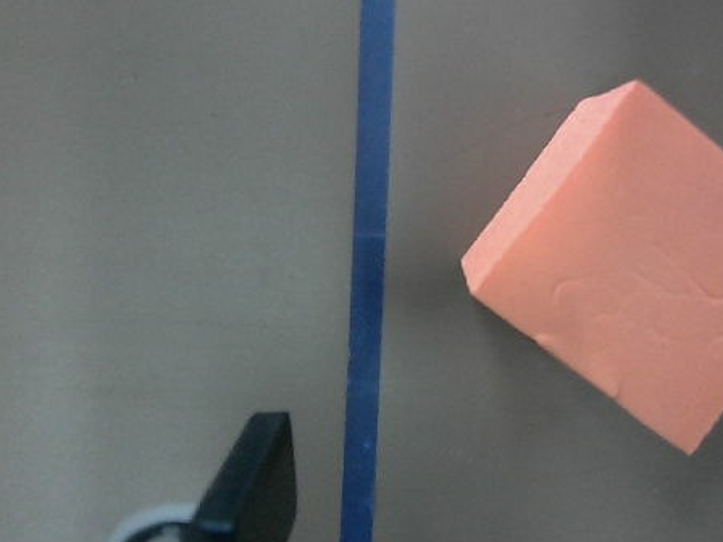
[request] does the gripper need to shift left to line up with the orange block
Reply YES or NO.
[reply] NO
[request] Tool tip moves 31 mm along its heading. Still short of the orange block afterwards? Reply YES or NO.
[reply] NO
